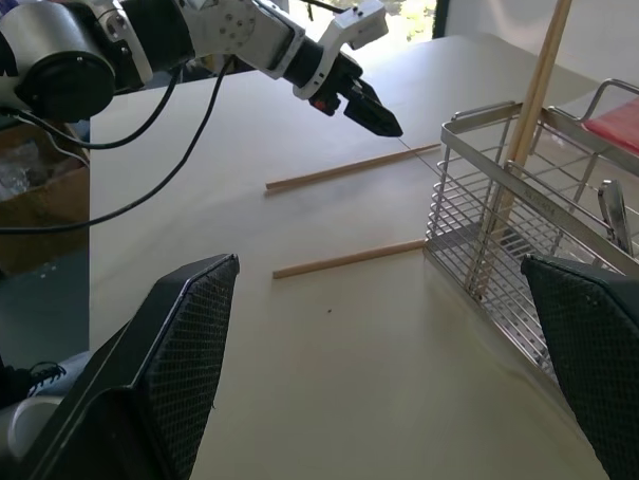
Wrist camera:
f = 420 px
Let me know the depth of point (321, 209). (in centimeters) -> Around 45.1 cm.
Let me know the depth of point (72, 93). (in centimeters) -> Around 27.4 cm.
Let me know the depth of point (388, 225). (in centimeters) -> Around 42.9 cm.
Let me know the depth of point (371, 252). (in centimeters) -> Around 39.5 cm.
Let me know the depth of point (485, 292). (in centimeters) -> Around 35.2 cm.
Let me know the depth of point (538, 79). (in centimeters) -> Around 30.1 cm.
